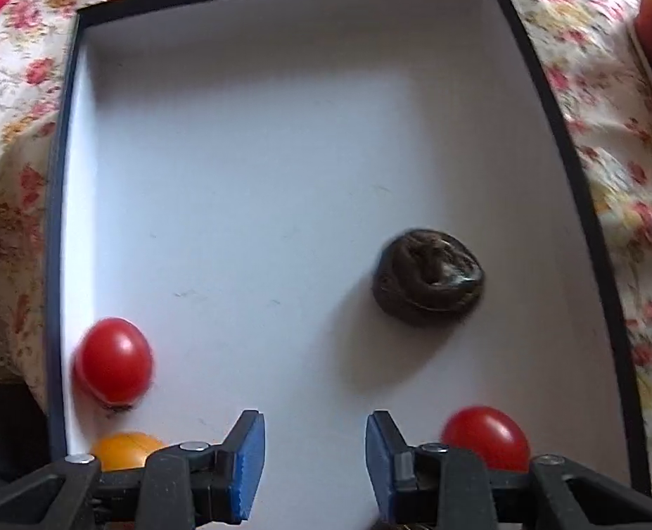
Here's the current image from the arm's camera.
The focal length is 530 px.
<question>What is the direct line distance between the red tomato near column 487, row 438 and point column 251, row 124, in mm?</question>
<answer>170</answer>
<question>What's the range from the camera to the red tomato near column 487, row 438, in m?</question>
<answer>0.173</answer>
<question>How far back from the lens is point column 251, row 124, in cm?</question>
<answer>23.9</answer>
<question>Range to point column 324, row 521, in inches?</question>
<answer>7.3</answer>
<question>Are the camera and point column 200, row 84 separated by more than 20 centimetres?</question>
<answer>yes</answer>
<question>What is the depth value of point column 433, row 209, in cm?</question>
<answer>22.6</answer>
